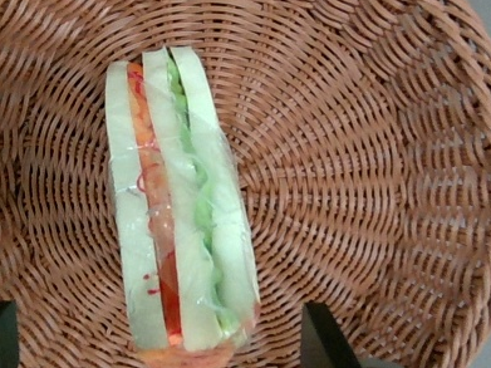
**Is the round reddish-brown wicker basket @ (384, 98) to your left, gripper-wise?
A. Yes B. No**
B. No

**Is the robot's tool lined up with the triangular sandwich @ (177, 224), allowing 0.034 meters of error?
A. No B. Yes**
B. Yes

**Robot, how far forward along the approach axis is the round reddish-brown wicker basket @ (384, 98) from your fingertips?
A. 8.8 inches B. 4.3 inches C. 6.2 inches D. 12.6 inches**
B. 4.3 inches

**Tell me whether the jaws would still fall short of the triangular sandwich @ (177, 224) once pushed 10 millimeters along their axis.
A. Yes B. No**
A. Yes

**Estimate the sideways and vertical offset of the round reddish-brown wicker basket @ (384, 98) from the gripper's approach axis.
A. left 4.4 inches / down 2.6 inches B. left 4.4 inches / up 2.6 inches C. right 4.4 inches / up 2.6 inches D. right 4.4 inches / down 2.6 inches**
C. right 4.4 inches / up 2.6 inches

